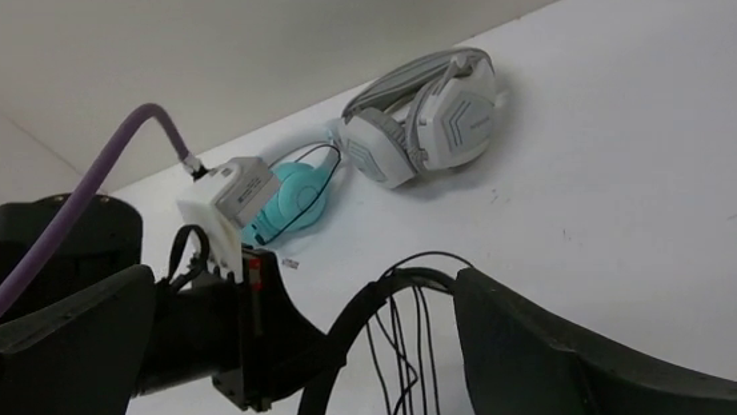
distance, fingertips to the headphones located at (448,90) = 43cm
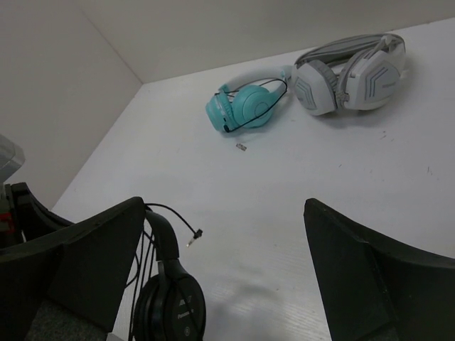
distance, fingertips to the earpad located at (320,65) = 39cm
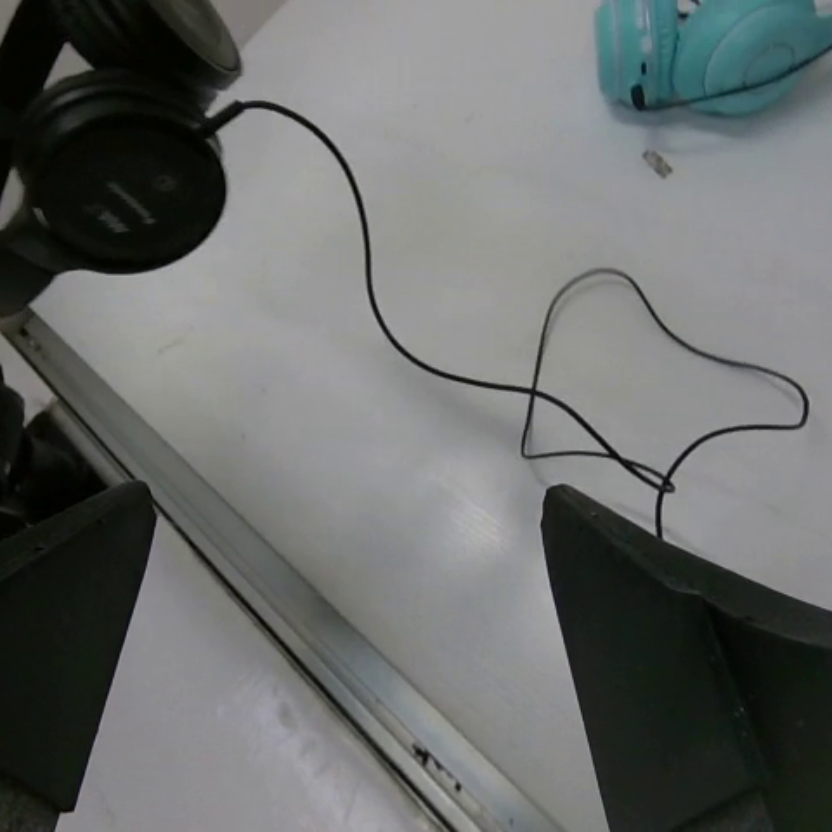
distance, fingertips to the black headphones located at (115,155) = 16cm
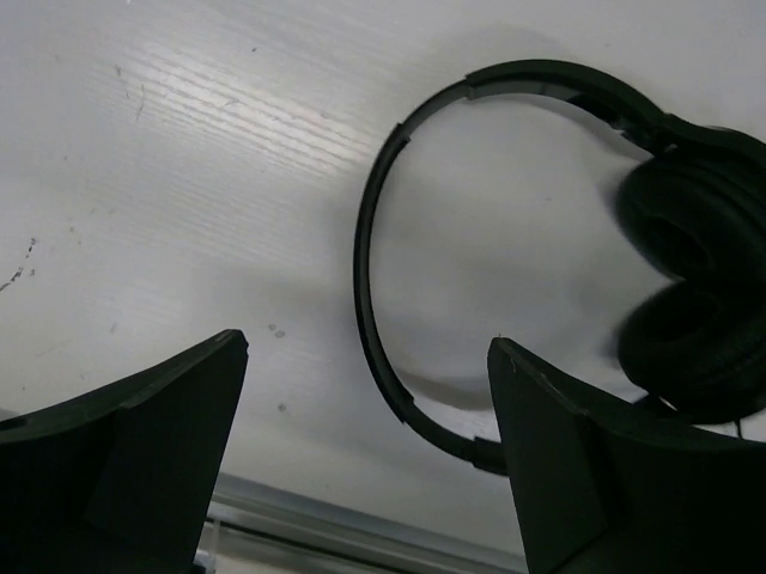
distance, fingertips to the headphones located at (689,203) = 13cm
